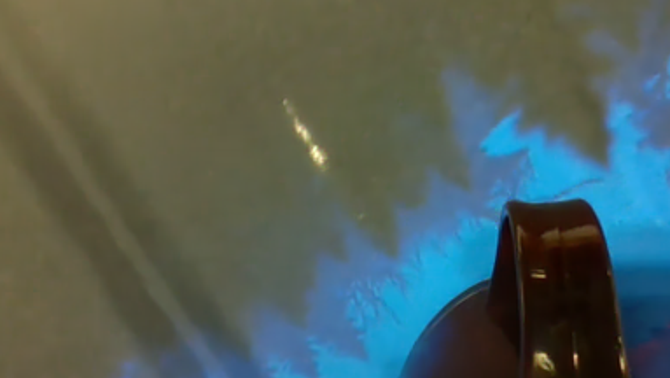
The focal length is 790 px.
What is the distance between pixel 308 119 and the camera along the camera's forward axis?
368mm

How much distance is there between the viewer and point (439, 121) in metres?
0.364

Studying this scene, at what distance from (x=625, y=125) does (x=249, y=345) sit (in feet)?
0.662

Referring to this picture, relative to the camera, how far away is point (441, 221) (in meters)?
0.363

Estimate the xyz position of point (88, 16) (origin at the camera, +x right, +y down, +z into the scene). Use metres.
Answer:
(-0.108, -0.076, 0.373)

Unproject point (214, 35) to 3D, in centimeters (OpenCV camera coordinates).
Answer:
(-5.4, -6.8, 37.0)

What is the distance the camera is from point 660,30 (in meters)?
0.359

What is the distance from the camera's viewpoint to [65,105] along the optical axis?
1.222 ft

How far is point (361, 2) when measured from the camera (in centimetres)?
36.8

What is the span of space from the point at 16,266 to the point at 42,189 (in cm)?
3.7

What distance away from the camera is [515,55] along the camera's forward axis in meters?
0.363

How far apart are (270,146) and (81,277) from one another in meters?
0.103

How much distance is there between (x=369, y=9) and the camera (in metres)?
0.367

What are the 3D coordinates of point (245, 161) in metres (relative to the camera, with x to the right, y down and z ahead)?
(-0.040, -0.012, 0.369)

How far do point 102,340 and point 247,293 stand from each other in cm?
6.8

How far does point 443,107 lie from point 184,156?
0.120 m

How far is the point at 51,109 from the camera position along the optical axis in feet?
1.223

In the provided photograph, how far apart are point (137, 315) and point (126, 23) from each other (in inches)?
5.16
